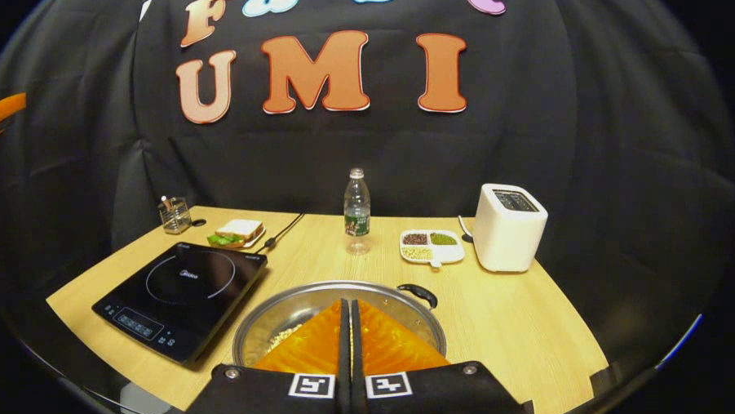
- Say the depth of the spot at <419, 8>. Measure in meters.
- 0.611 meters or so.
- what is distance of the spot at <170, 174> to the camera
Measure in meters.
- Maybe 0.904 meters.
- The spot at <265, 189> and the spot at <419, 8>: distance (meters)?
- Around 0.913 meters.
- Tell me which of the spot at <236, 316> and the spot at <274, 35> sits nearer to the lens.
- The spot at <236, 316> is closer to the camera.
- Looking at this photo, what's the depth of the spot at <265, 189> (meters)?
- I'd say 0.900 meters.
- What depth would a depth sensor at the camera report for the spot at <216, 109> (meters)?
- 0.788 meters from the camera.
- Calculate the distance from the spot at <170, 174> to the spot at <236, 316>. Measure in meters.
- My estimate is 0.898 meters.
